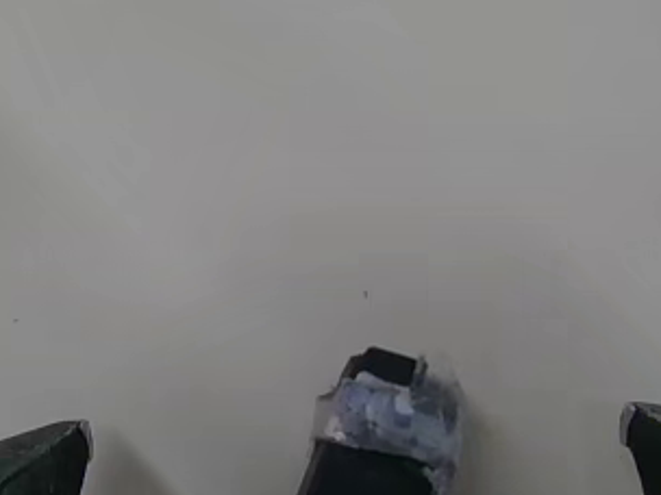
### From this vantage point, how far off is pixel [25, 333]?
The depth of pixel [25, 333] is 111 millimetres.

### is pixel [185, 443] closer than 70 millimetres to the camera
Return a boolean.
False

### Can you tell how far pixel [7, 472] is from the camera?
The camera sees pixel [7, 472] at a depth of 74 millimetres.

